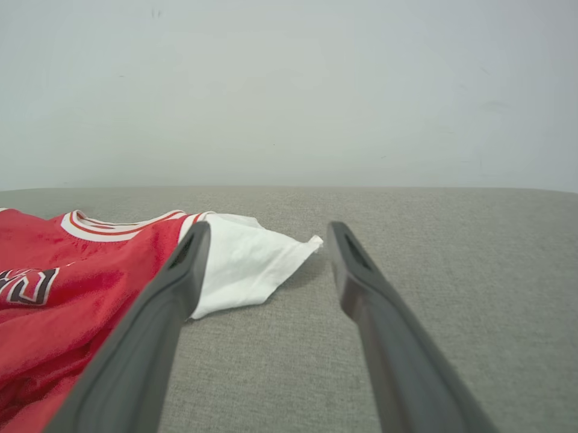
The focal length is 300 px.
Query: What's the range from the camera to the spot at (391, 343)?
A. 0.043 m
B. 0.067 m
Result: B
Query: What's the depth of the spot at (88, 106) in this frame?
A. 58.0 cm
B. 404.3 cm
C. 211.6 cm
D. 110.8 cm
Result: A
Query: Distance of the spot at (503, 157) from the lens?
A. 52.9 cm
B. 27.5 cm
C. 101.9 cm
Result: A
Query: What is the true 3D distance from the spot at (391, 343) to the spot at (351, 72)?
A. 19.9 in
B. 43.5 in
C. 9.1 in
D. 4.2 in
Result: A
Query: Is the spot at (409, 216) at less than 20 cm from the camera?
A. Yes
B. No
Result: B
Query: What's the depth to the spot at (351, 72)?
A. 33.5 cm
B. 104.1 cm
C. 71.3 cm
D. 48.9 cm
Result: D
